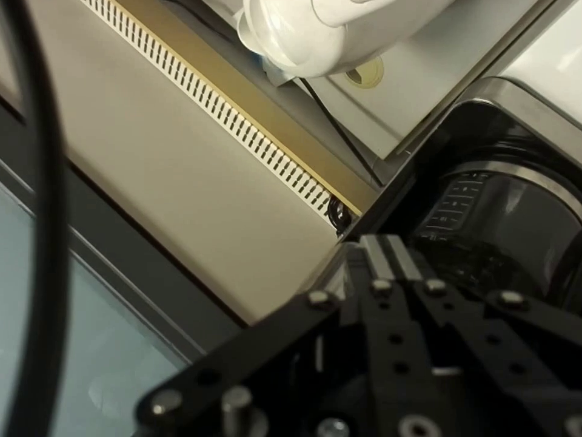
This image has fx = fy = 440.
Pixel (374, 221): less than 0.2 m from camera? No
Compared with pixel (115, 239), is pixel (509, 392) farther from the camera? No
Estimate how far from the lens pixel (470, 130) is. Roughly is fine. About 0.38 m
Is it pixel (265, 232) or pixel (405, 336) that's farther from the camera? Pixel (265, 232)
